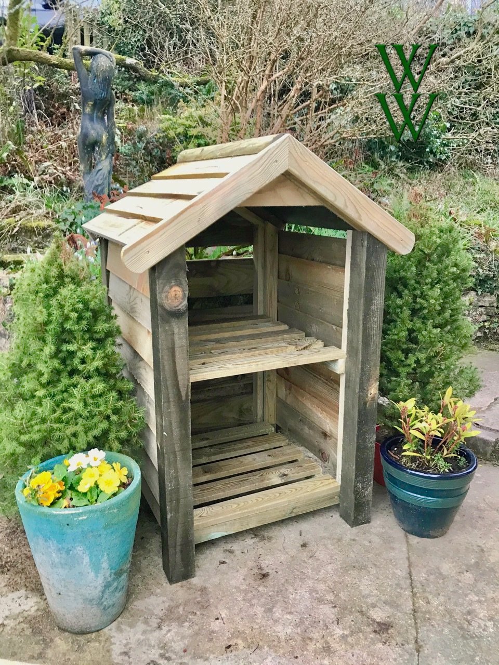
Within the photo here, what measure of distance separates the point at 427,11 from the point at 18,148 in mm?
6008

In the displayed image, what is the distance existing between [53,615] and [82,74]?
4.92 m

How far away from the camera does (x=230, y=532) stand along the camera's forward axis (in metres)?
2.63

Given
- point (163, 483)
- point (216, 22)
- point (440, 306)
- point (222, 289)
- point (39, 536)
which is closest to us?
point (39, 536)

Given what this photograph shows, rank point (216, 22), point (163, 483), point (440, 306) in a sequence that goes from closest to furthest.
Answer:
point (163, 483) → point (440, 306) → point (216, 22)

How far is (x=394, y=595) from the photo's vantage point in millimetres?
2332

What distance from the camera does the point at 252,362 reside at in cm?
250

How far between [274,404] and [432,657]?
1950mm

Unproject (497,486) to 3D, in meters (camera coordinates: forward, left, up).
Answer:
(3.27, -1.55, -0.96)

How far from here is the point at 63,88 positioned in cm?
923

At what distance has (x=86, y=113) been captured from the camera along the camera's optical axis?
5426 millimetres

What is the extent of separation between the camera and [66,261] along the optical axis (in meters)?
2.33

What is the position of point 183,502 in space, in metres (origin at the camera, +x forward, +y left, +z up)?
(2.37, 0.30, -0.77)

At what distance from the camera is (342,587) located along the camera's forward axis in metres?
2.38

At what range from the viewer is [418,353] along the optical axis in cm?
289

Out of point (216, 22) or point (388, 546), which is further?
point (216, 22)

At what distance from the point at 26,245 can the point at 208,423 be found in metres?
3.48

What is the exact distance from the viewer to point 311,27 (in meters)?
6.24

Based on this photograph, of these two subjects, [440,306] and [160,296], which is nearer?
[160,296]

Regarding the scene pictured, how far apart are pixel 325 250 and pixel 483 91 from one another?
29.2 feet

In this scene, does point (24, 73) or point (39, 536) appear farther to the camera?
point (24, 73)

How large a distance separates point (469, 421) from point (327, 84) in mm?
5151

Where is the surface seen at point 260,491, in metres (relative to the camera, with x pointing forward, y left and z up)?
(2.99, -0.06, -0.91)
